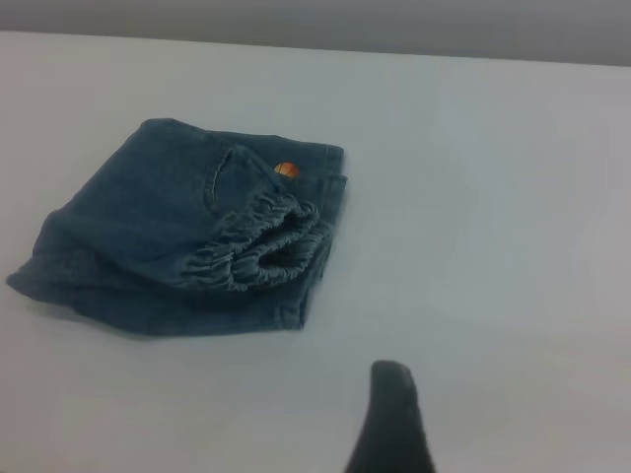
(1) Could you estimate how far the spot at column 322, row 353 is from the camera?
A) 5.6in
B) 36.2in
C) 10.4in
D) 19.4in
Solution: D) 19.4in
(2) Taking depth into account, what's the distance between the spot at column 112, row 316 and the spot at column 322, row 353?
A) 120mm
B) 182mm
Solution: B) 182mm
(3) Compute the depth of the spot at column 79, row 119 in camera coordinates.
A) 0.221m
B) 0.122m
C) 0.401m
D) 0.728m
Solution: D) 0.728m
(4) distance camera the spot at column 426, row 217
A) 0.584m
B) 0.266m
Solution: A) 0.584m
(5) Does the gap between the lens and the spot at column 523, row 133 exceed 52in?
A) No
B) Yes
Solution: A) No
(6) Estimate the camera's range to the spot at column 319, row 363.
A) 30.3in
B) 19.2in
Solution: B) 19.2in
